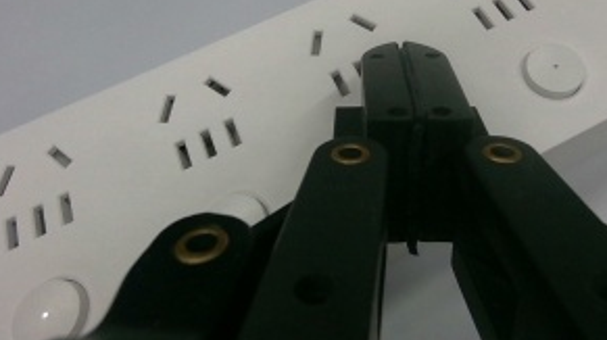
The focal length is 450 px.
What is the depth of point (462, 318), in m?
0.12
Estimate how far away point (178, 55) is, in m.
0.16
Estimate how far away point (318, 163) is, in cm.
7.3
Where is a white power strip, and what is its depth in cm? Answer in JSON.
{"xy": [188, 96], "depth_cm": 11.9}
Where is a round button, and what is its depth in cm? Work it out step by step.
Pixel: (553, 71)
Edge pixels: (522, 71), (585, 71)
Size in the image = 585 - 522 = 63 px
Physical size ~ 1.5 cm
Distance = focal length * physical size / size in the image = 450 * 1.5 / 63 = 10.7 cm
